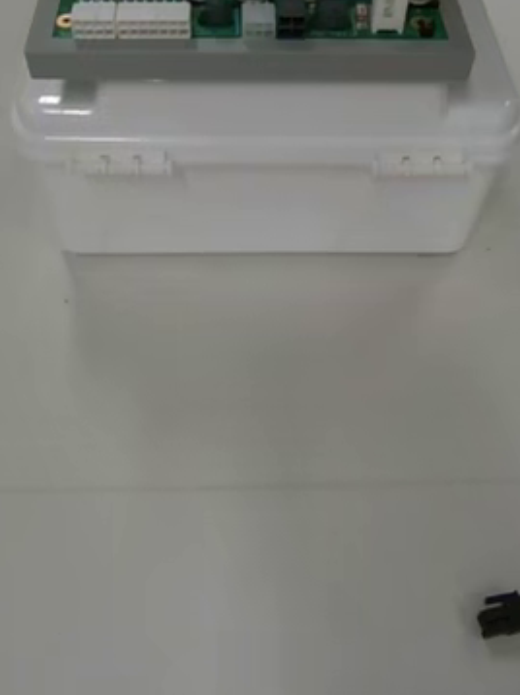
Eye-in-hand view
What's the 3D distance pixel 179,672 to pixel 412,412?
~16.0 cm
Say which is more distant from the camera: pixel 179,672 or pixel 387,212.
Pixel 387,212
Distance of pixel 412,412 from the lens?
~38.8 cm
